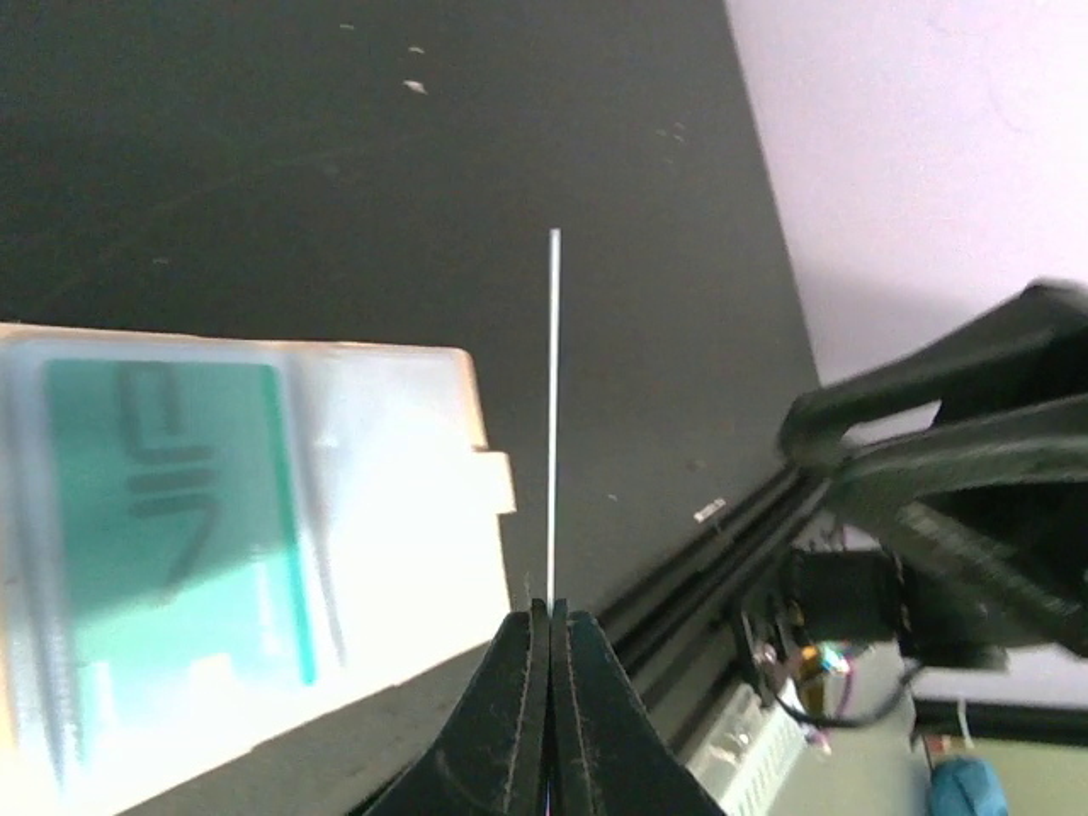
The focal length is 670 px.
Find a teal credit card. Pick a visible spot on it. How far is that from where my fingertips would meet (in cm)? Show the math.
Where the fingertips would meet: pixel (550, 644), depth: about 9.6 cm
Teal credit card: pixel (172, 451), depth: about 15.3 cm
Forward = object depth - fingertip depth = 15.3 - 9.6 = 5.7 cm
Right of the fingertips: about -8.7 cm
Down from the fingertips: about -2.4 cm
Straight-line distance = sqrt(forward^2 + right^2 + down^2) = sqrt(5.7^2 + (-8.7)^2 + (-2.4)^2) = 10.7 cm
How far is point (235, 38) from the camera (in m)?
0.20
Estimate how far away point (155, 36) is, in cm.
17.7
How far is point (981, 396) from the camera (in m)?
0.17
